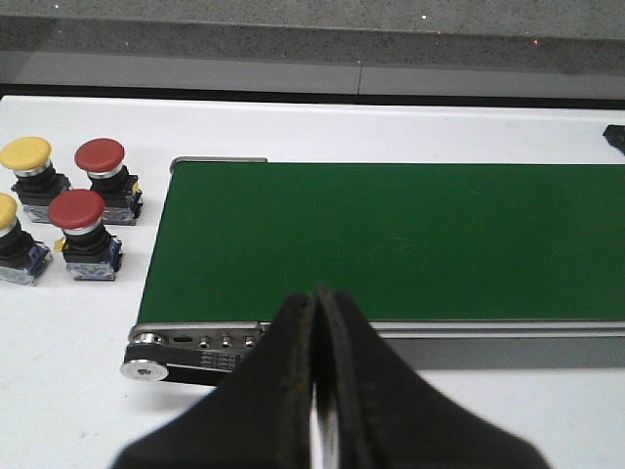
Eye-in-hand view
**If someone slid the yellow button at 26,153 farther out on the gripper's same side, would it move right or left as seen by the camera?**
left

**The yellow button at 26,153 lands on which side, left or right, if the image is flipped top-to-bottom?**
left

